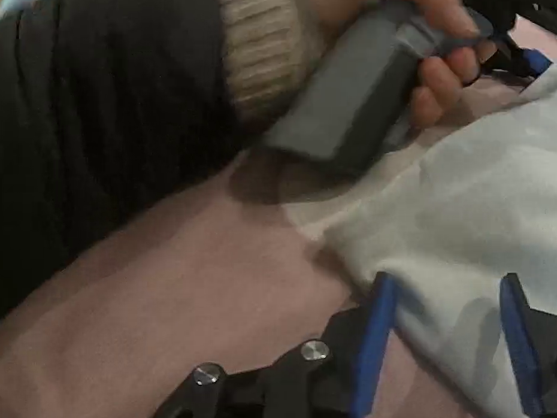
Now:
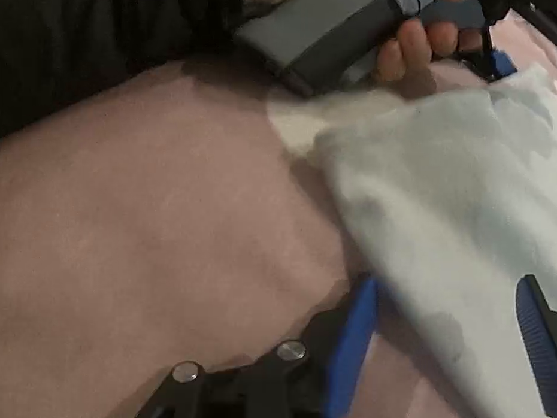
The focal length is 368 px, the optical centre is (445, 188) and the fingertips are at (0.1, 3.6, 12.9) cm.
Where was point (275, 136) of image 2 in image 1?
[300, 237]
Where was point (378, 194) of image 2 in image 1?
[399, 265]
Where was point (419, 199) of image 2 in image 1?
[447, 252]
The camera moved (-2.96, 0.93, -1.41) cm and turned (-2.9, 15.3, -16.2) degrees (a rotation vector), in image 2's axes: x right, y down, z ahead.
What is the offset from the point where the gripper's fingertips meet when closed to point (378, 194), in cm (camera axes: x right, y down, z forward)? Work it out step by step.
Same point in image 1: (399, 265)
Lens distortion: small
With the camera's turn undone = (399, 265) rotated by (2.9, -15.3, 16.2) degrees = (276, 220)
Parallax in x = 276 - 378 = -102 px
Pixels from centre = 276 - 445 = -169 px
Depth = (focal length * move right - pixels from centre * move ahead) / parallax = (368 * (-2.96) - (-169) * (-1.41)) / (-102) = (-1089.28 - 238.29) / (-102) = -1327.57 / (-102) = 13.0 cm
Right of the camera = (x - centre x) * depth / focal length = (378 - 445) * 13.0 / 368 = -2.4 cm
Down from the camera = (y - centre y) * depth / focal length = (194 - 188) * 13.0 / 368 = 0.2 cm
Offset = (right, down, depth) - fingertips = (-2.4, 0.2, 13.0) - (0.1, 3.6, 12.9) = (-2.5, -3.4, 0.1) cm
Between the fingers? no
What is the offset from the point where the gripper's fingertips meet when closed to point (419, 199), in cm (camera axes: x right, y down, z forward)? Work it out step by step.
Same point in image 1: (447, 252)
Lens distortion: small
With the camera's turn undone = (447, 252) rotated by (2.9, -15.3, 16.2) degrees = (332, 219)
Parallax in x = 332 - 419 = -87 px
Pixels from centre = 332 - 445 = -113 px
Depth = (focal length * move right - pixels from centre * move ahead) / parallax = (368 * (-2.96) - (-113) * (-1.41)) / (-87) = (-1089.28 - 159.33) / (-87) = -1248.61 / (-87) = 14.4 cm
Right of the camera = (x - centre x) * depth / focal length = (419 - 445) * 14.4 / 368 = -1.0 cm
Down from the camera = (y - centre y) * depth / focal length = (199 - 188) * 14.4 / 368 = 0.4 cm
Offset = (right, down, depth) - fingertips = (-1.0, 0.4, 14.4) - (0.1, 3.6, 12.9) = (-1.1, -3.2, 1.5) cm
Between the fingers? no
